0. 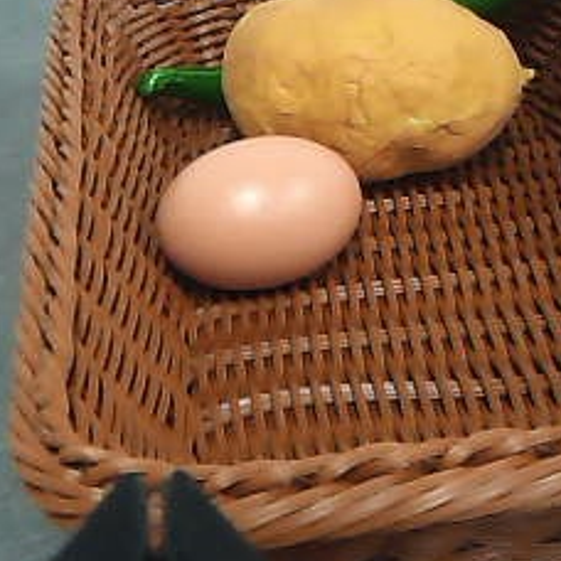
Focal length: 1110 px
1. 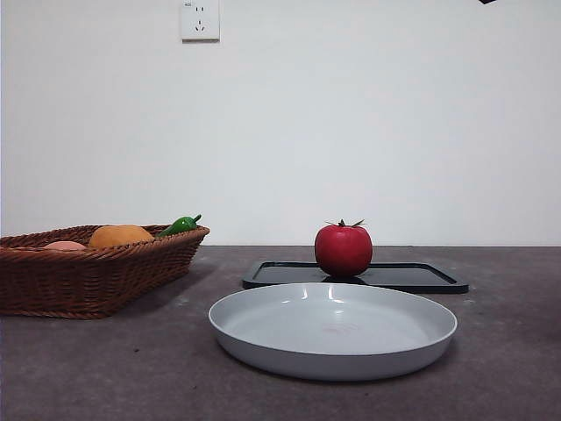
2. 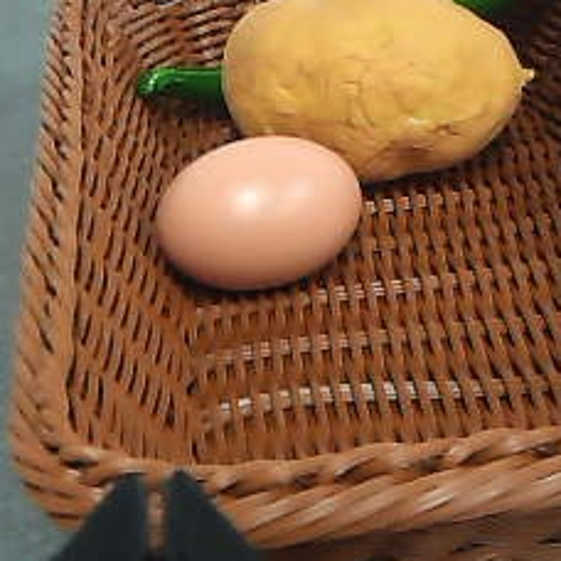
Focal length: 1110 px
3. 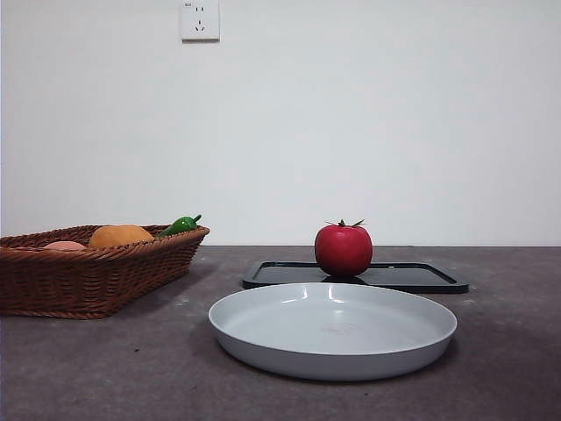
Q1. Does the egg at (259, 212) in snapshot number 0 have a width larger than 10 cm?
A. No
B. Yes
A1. A

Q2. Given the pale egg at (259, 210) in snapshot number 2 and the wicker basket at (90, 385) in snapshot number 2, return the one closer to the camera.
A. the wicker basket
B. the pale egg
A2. A

